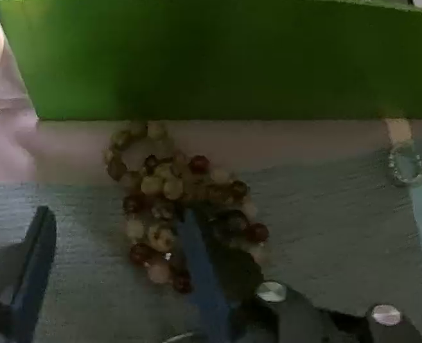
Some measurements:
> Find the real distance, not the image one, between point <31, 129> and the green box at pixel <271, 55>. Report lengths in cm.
10.6 cm.
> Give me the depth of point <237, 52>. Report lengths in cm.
13.6 cm.
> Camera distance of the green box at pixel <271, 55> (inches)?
5.5 in.
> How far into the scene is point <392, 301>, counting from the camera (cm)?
15.3 cm.
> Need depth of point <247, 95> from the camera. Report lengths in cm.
16.1 cm.
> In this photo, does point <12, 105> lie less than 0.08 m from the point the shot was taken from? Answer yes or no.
No.
